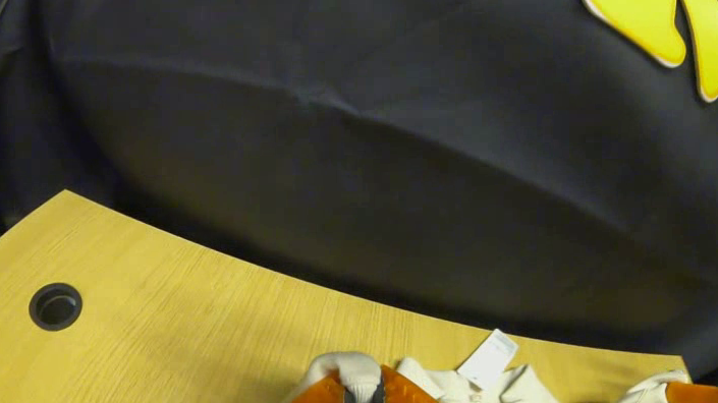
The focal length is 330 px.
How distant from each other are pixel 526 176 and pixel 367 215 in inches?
5.48

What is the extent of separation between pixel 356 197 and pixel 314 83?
11.1cm

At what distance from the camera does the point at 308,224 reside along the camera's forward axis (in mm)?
292

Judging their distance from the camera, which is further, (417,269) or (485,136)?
(417,269)

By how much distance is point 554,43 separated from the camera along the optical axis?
18.1cm

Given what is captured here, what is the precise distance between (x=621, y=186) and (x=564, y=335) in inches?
9.96

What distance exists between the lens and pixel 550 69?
19.3 cm

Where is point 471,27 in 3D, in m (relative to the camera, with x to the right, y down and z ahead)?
(0.076, -0.142, 0.190)

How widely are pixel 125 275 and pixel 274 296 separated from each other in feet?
0.615

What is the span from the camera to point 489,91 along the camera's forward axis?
21.1cm

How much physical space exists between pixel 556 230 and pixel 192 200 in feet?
1.157

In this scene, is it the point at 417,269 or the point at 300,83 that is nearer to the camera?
the point at 300,83

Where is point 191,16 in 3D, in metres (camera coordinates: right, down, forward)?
(-0.138, -0.180, 0.203)

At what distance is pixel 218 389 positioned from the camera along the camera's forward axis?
237 mm

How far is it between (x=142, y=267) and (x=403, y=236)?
0.306 metres

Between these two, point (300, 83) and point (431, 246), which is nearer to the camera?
point (300, 83)

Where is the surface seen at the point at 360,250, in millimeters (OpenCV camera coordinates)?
(1, 52, 301)

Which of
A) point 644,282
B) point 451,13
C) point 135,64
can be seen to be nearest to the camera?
point 451,13

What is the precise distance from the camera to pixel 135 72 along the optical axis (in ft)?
0.748

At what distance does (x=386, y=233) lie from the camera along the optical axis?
0.286 metres

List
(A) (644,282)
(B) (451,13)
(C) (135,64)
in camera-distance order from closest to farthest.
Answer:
(B) (451,13), (C) (135,64), (A) (644,282)

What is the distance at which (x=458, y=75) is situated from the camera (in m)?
0.210

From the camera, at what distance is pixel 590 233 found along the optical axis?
0.854ft
